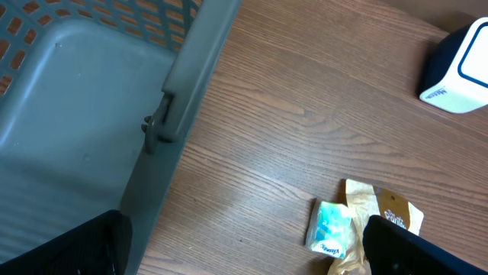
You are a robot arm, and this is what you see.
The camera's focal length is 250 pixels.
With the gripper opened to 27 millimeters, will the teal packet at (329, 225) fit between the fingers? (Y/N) N
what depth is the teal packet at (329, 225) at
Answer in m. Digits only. 0.352
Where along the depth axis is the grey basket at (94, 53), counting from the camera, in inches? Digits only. 13.7
